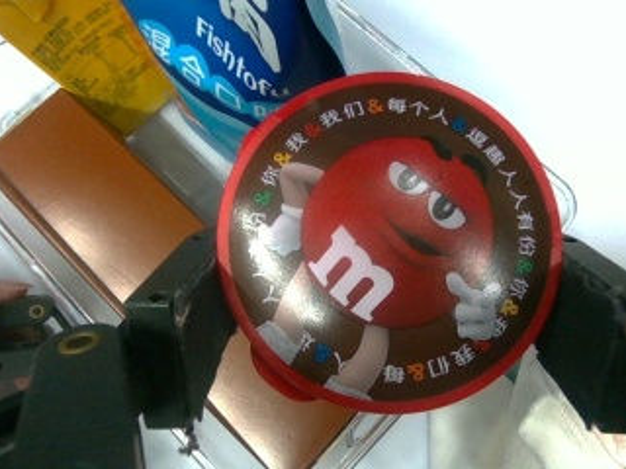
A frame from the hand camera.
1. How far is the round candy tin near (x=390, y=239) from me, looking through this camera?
Estimated at 8.3 cm.
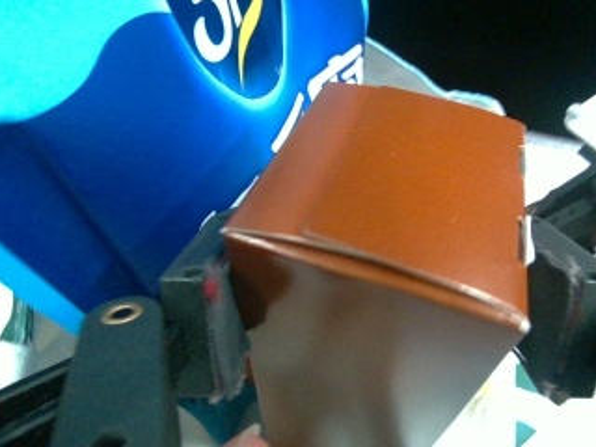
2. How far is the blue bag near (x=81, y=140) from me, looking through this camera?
Estimated at 7.5 cm.
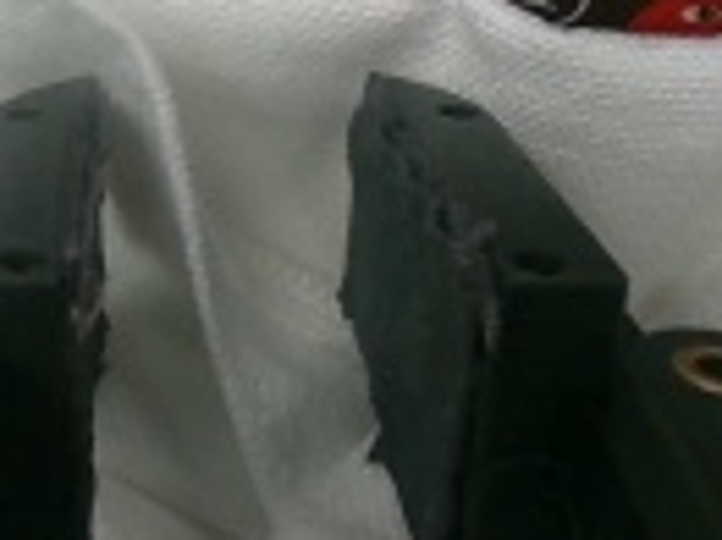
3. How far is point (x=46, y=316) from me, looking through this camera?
Estimated at 6.3 cm.
